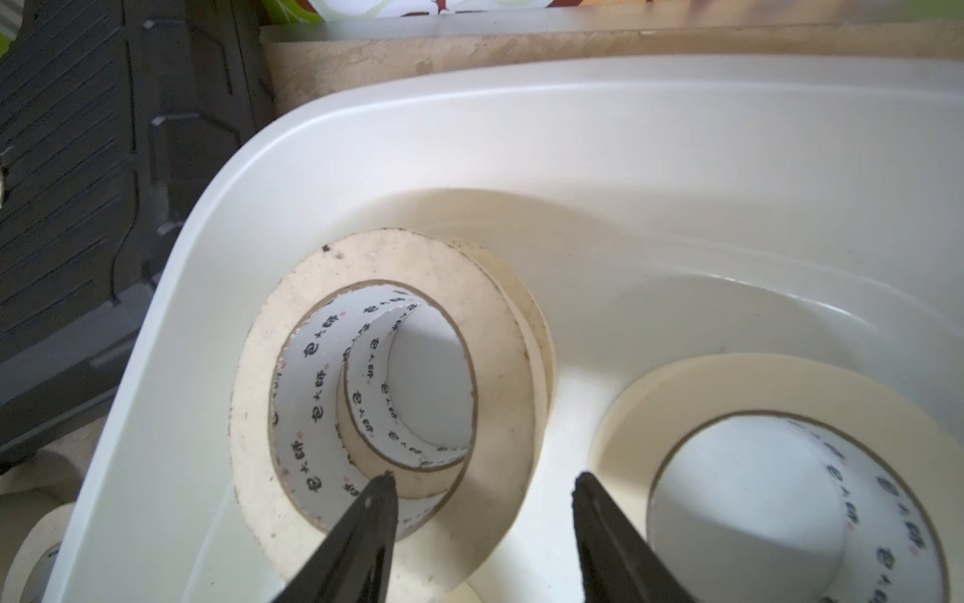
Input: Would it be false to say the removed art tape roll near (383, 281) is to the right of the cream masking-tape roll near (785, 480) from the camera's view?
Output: yes
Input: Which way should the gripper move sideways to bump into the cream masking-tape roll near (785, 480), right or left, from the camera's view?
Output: right
